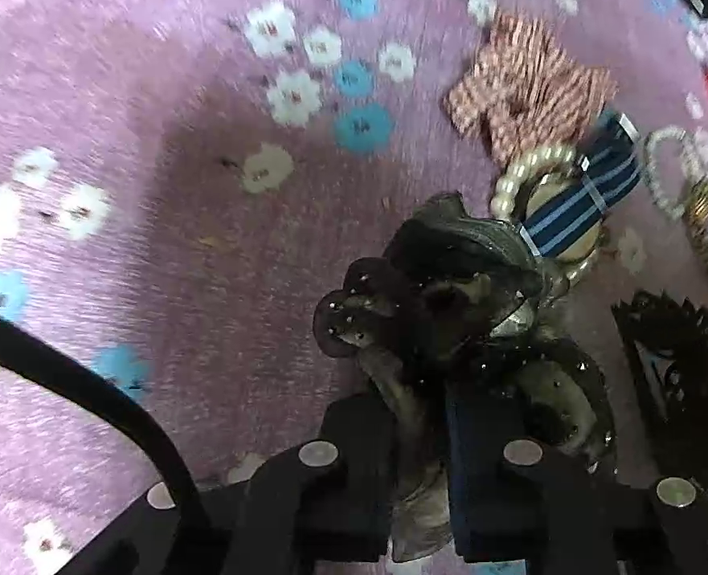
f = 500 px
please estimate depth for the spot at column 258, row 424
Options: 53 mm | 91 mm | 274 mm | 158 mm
158 mm
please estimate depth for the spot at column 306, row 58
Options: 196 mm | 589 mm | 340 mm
196 mm
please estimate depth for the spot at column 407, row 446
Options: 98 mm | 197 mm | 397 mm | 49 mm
98 mm
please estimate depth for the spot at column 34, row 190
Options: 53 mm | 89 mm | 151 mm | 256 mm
151 mm
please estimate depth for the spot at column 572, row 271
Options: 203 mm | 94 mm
203 mm
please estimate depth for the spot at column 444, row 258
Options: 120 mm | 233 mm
120 mm
